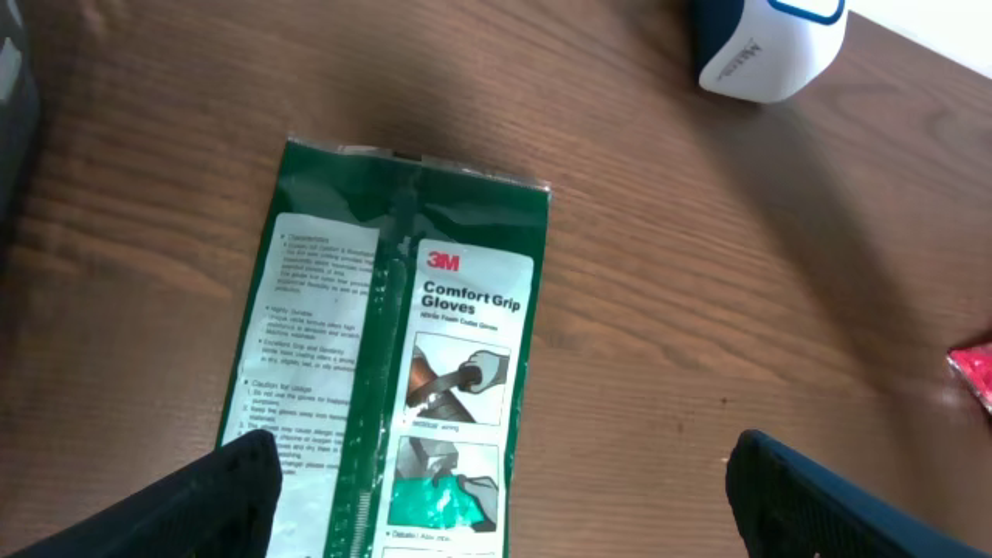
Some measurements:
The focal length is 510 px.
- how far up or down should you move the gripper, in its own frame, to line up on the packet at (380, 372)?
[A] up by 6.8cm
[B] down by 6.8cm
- [B]
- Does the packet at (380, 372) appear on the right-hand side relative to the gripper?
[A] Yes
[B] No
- [B]
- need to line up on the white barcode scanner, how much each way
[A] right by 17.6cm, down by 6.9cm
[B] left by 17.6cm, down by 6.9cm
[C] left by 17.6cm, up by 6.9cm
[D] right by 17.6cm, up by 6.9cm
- [D]
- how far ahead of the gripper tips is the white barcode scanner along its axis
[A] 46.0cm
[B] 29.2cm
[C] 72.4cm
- [B]
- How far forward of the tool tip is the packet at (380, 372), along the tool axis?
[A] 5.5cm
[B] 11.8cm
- [B]
